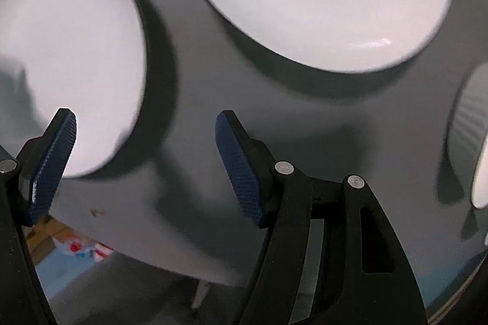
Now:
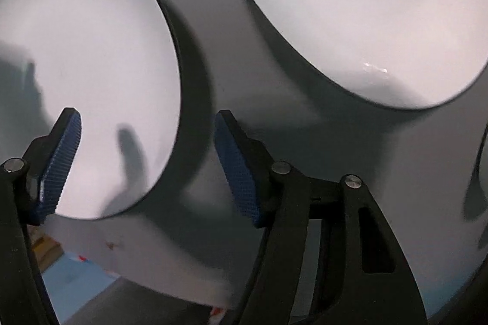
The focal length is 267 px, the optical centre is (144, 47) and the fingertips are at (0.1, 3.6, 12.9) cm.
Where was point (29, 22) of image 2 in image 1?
[24, 18]
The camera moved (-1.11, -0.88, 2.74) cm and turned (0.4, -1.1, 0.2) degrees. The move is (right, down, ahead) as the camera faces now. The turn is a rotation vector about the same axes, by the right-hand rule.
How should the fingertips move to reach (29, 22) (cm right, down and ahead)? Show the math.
Match in image 1: (24, 18)
Lens distortion: small
With the camera's turn undone = (24, 18) rotated by (-0.4, 1.1, -0.2) degrees = (30, 21)
Disparity in x = 30 − 29 = 1 px, too small to triangulate
Depth by eye ≈ 15.2 cm
Right of the camera ≈ -7.1 cm
Down from the camera ≈ -1.5 cm
Offset = (right, down, depth) − fingertips = (-7.1, -1.5, 15.2) − (0.1, 3.6, 12.9) = (-7.2, -5.1, 2.3) cm
If I closed now, would that point be between the fingertips? no
